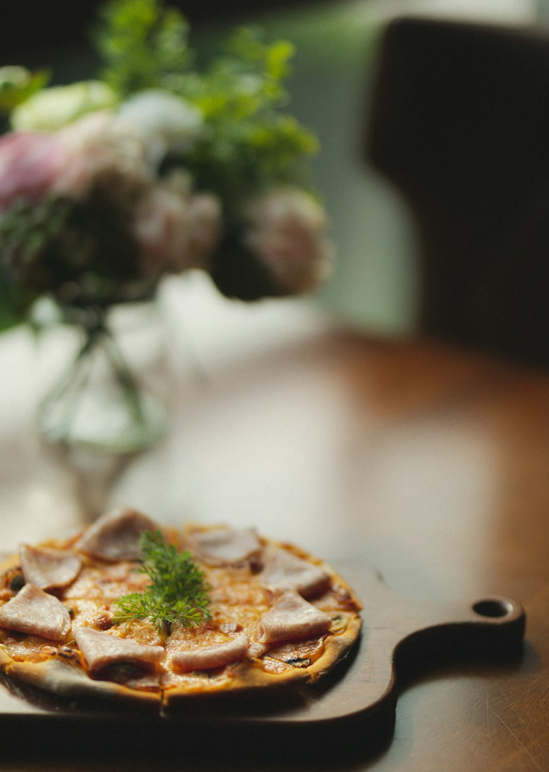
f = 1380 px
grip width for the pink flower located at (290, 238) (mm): 58
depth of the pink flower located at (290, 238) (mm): 1021
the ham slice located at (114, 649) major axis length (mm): 49
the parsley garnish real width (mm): 53
